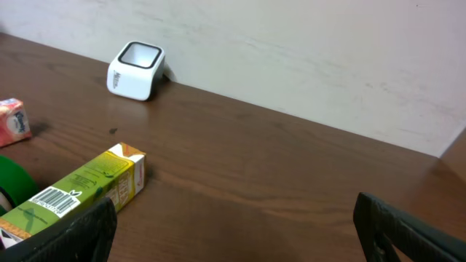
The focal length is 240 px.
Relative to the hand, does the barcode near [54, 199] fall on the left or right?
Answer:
Left
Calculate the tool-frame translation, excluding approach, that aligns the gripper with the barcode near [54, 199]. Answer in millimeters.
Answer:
Left: 148 millimeters, down: 64 millimeters
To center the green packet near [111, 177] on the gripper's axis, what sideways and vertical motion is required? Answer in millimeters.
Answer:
Left: 119 millimeters, down: 68 millimeters
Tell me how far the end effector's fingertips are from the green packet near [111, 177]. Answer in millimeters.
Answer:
About 181 millimeters
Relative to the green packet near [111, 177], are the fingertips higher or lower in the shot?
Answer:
Lower
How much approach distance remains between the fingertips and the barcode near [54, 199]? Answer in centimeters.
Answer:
About 8.1 centimeters
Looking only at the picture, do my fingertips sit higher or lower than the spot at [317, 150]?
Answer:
Lower
